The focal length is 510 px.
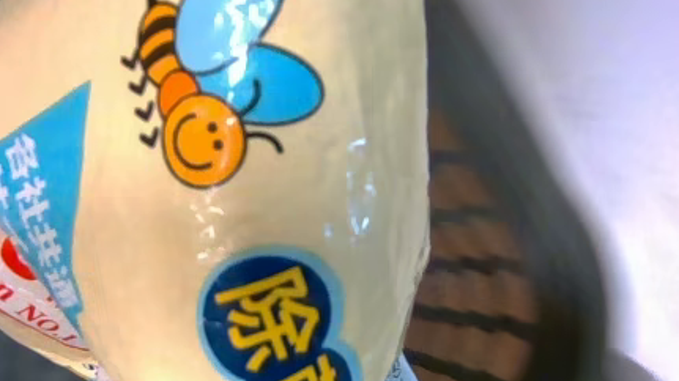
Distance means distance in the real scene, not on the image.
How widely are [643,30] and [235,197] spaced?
0.489 metres

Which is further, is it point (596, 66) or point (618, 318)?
point (618, 318)

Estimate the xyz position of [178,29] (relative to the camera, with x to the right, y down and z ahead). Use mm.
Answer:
(-20, -20, 62)

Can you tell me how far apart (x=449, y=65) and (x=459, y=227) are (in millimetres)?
176

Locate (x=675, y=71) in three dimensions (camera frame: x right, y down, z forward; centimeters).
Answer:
(27.6, -9.8, 44.5)

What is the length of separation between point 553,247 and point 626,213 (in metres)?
0.090

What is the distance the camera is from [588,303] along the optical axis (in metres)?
0.635

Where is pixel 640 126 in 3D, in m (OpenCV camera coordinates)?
(0.276, -0.059, 0.494)

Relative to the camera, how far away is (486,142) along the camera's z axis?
1.912ft

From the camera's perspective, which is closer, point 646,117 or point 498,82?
point 646,117

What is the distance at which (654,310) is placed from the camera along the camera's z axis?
59.5 cm

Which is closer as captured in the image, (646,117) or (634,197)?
(646,117)

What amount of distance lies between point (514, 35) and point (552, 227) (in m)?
0.224

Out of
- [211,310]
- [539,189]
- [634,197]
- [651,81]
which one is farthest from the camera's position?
[539,189]

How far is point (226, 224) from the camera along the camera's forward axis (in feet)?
0.210

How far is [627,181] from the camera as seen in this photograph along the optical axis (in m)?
0.535

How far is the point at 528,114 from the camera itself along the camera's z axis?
59.7cm

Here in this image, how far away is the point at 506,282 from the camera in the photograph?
58.2 cm

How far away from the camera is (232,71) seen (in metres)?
0.063

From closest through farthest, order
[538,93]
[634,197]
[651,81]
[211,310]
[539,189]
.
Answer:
[211,310], [651,81], [634,197], [538,93], [539,189]

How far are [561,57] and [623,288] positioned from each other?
28.2 centimetres

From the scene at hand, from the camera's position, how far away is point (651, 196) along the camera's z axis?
0.521 meters

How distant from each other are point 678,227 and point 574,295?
0.488 feet
